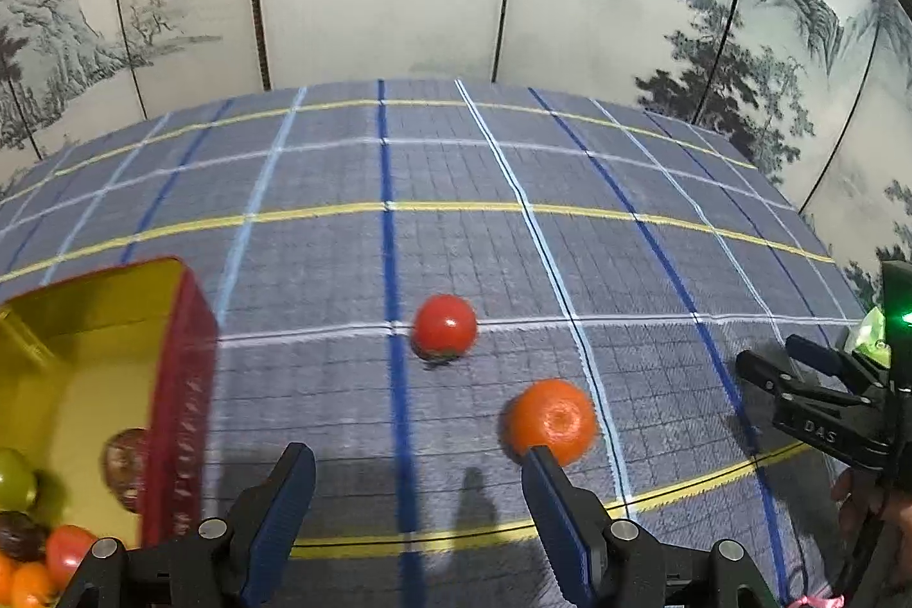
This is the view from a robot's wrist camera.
1. The spot occupied by the red tomato at (445, 322) is where the orange at (552, 412) needs to end up; what move in the camera's left/right, up/down and forward/back directions gets it there?
A: 4.2 centimetres left, 3.8 centimetres down and 2.8 centimetres forward B: 4.2 centimetres right, 3.8 centimetres up and 2.8 centimetres forward C: 4.2 centimetres right, 3.8 centimetres down and 2.8 centimetres forward D: 4.2 centimetres left, 3.8 centimetres up and 2.8 centimetres forward
D
2. Is the red tomato at (445, 322) narrow enough to fit between fingers with a 1.7 centimetres opening?
A: No B: Yes
A
